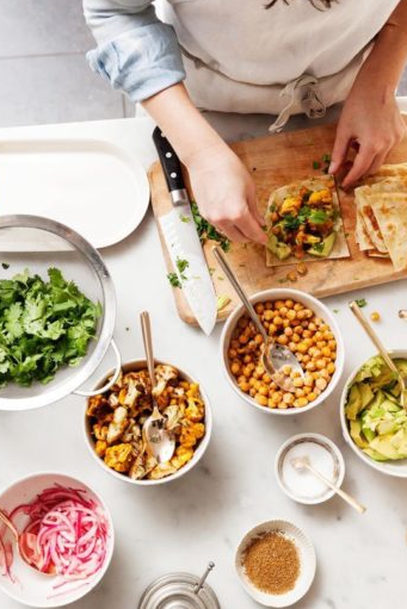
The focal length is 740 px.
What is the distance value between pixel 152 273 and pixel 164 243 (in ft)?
0.21

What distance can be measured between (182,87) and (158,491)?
0.75 metres

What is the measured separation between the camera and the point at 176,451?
4.39 feet

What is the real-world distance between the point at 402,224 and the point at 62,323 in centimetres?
68

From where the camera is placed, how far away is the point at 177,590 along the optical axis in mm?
1349

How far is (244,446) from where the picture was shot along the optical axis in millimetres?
1430

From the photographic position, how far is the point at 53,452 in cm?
141

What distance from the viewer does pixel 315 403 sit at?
133 cm

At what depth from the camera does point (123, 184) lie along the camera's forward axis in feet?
4.92

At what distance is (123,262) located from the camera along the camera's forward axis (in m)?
1.48

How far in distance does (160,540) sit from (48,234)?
61 centimetres

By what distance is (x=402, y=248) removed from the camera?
1.45 metres

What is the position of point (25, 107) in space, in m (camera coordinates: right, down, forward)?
(-0.60, -0.66, 2.45)

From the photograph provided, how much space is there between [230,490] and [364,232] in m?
0.57

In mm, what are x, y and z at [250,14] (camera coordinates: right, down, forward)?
(77, -478, 1200)

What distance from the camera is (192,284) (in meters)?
1.43

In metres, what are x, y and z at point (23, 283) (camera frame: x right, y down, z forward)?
(-0.34, -0.04, 1.40)

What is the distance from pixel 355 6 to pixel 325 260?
1.57ft
